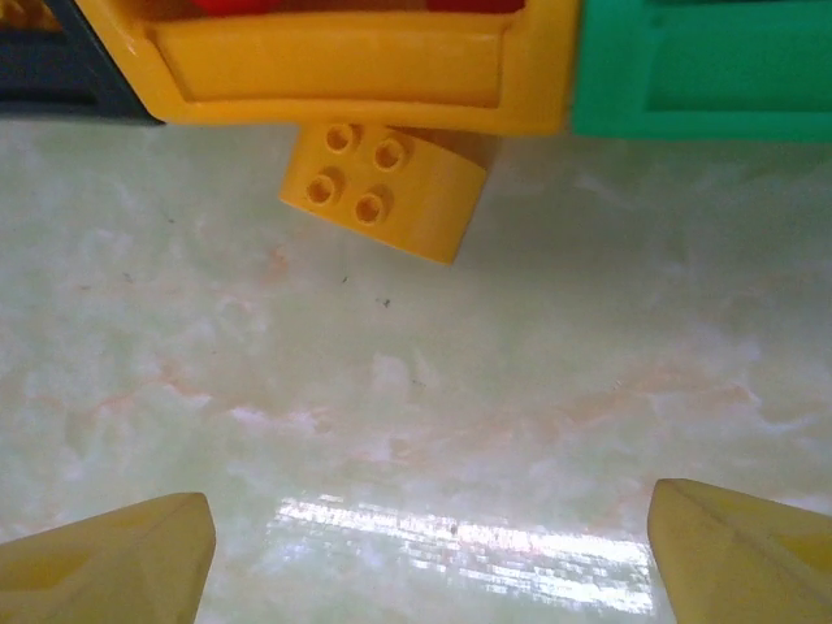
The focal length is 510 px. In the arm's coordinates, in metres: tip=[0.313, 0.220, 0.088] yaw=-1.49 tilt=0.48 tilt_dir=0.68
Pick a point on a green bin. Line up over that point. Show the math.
Green bin: pixel (702, 78)
Where the gripper would land: (493, 414)
Gap right in the picture ~ 0.053 m
Gap up in the picture ~ 0.084 m
Picture right, in the arm's axes = (cos(yaw), sin(yaw)) = (cos(-1.49), sin(-1.49)) = (0.081, -0.997)
Picture up, in the arm's axes = (-sin(yaw), cos(yaw)) = (0.997, 0.081)
Move = gap right * picture right + gap up * picture up = 0.053 * (0.081, -0.997) + 0.084 * (0.997, 0.081) = (0.088, -0.046) m
Goal = tip + move = (0.313, 0.220) + (0.088, -0.046) = (0.401, 0.174) m
Distance to move = sqrt(0.088**2 + (-0.046)**2) = 0.099 m
Lined up to begin with (within 0.02 m)? 0.099 >= 0.02, so no
